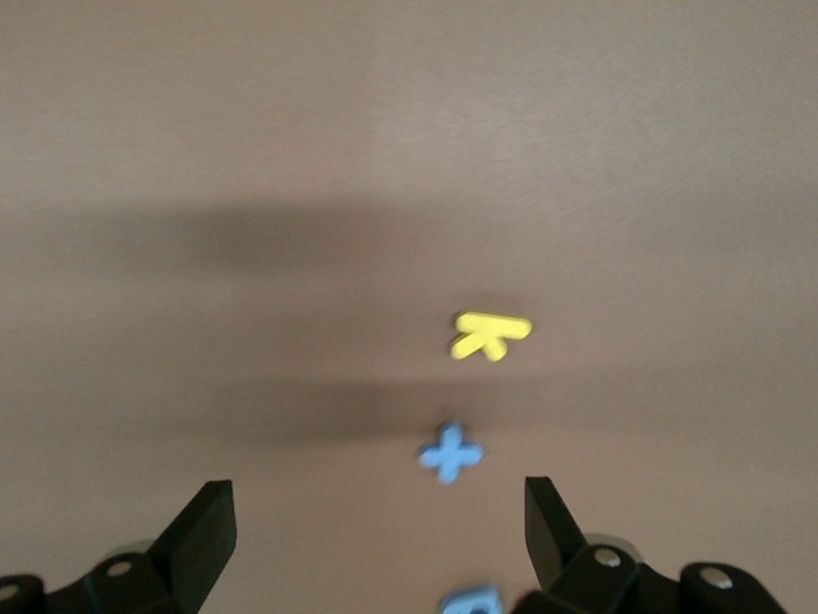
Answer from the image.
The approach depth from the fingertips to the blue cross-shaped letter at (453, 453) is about 3.2 in.
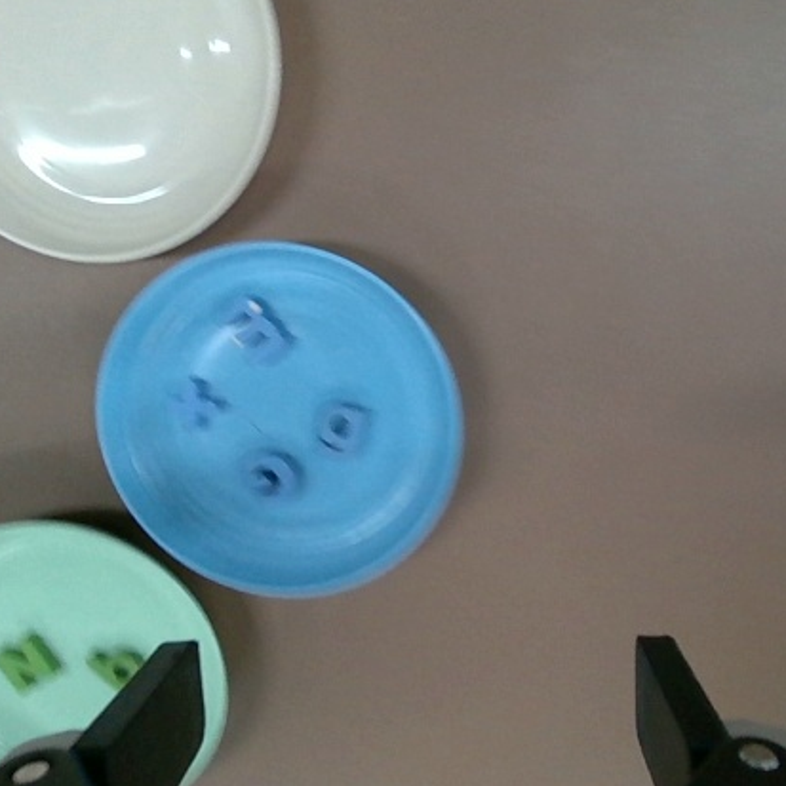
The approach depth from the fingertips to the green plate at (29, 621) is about 10.9 in.
